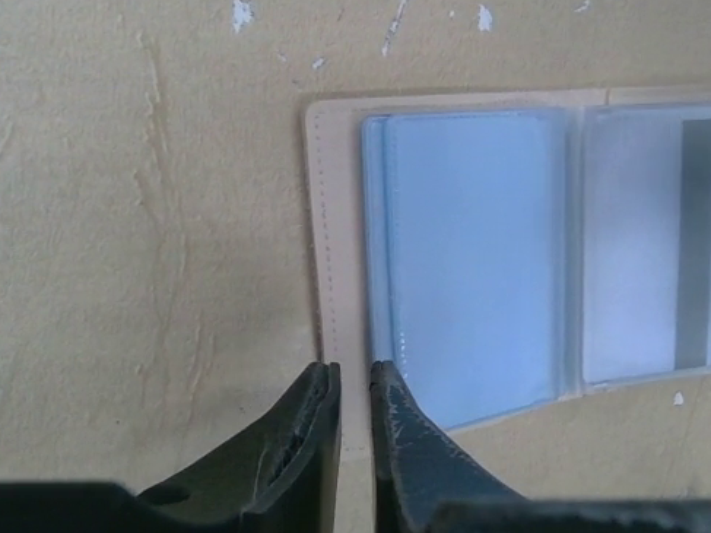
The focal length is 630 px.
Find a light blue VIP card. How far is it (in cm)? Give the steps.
Position in the image: (466, 170)
Edges: (463, 113), (476, 421)
Apparent size = √((476 − 463)² + (421 − 113)²) = 308 px
Physical size ≈ 9.5 cm
Distance = focal length × physical size / apparent size = 630 × 9.5 / 308 = 19.4 cm
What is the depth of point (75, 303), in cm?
15.1
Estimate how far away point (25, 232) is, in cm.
14.4
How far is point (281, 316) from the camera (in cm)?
17.3
